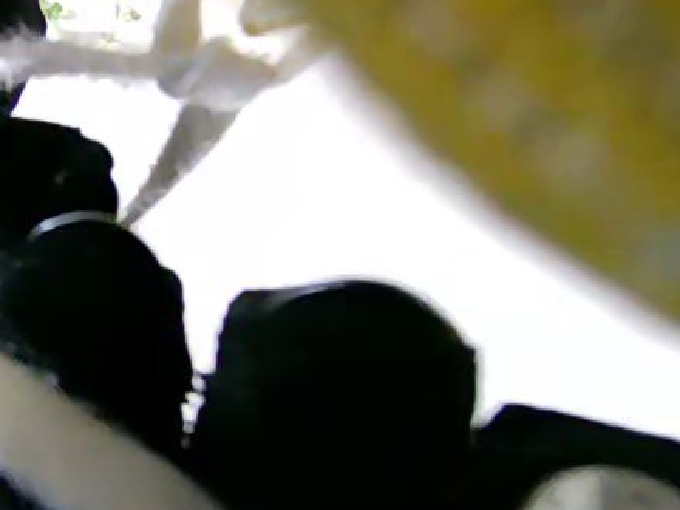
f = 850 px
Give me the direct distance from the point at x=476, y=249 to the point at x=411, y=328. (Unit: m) 0.378 meters
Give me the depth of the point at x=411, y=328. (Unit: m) 0.088 meters
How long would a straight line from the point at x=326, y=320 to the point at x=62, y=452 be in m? 0.028 meters
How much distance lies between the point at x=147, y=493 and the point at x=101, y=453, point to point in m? 0.005 meters
